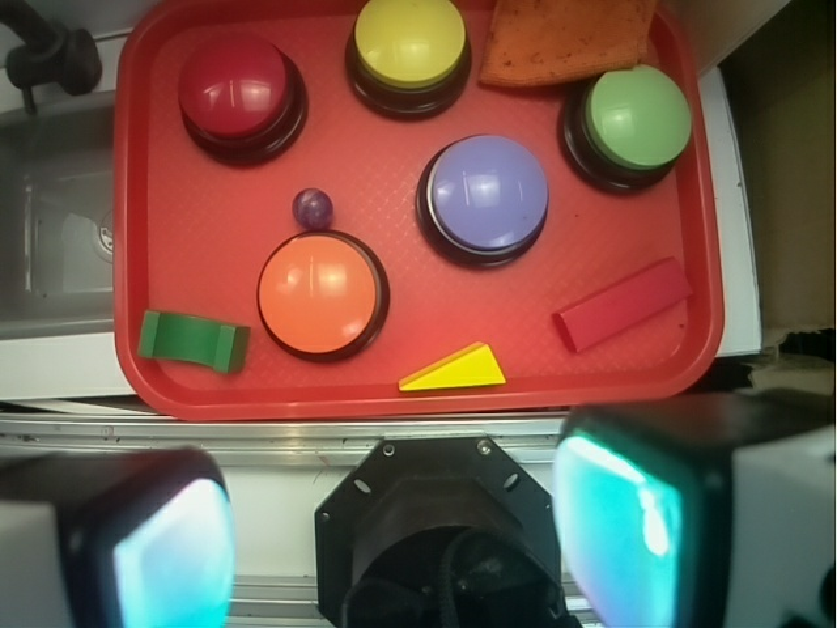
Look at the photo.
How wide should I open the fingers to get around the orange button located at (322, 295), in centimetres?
7.8
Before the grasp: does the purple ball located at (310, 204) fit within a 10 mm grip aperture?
Nope
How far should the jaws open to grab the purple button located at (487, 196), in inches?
2.9
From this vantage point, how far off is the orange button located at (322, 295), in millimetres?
257
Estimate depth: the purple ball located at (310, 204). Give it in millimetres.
267
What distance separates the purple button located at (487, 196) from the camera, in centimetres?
26.0
